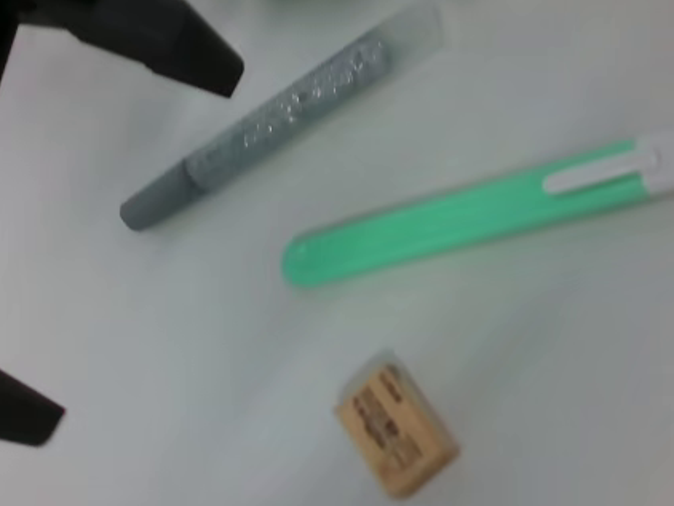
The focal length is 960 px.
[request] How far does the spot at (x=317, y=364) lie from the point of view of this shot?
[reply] Maybe 29.6 cm.
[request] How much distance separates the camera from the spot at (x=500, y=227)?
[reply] It's roughly 26.3 cm from the lens.
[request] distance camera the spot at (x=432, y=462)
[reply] Maybe 25.7 cm.
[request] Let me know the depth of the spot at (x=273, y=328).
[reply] Approximately 30.7 cm.
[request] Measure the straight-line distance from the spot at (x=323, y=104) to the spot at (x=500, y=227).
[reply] roughly 7.7 cm
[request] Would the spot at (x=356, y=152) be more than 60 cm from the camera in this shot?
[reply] No
